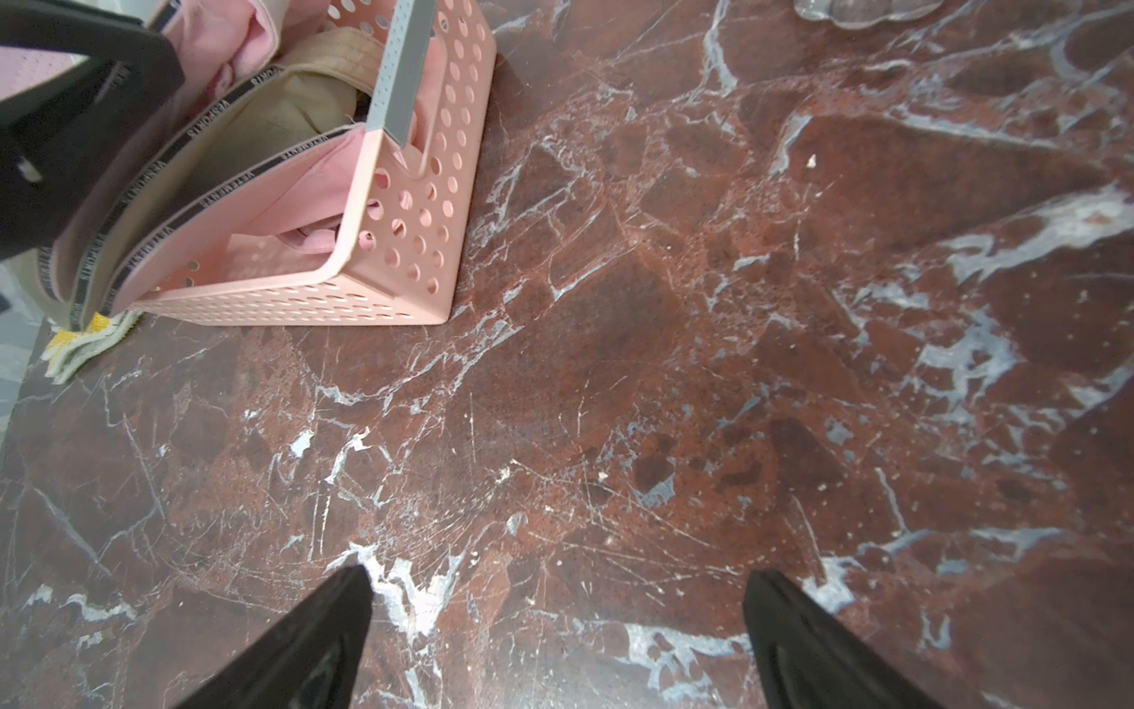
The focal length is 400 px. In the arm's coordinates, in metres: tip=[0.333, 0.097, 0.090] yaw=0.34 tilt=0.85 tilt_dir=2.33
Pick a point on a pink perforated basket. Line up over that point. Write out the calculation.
Pink perforated basket: pixel (384, 279)
Where the gripper would land: (639, 542)
Gap right in the picture ≈ -0.098 m
Gap up in the picture ≈ 0.106 m
Picture right, in the arm's axes = (cos(yaw), sin(yaw)) = (cos(0.34), sin(0.34)) = (0.943, 0.333)
Picture up, in the arm's axes = (-sin(yaw), cos(yaw)) = (-0.333, 0.943)
Move = gap right × picture right + gap up × picture up = -0.098 × (0.943, 0.333) + 0.106 × (-0.333, 0.943) = (-0.128, 0.067) m
Target = tip + move = (0.333, 0.097) + (-0.128, 0.067) = (0.205, 0.164) m
Length of the move = √((-0.128)² + 0.067²) = 0.144 m
Lined up already (within 0.02 m)? 0.144 ≥ 0.02, so no
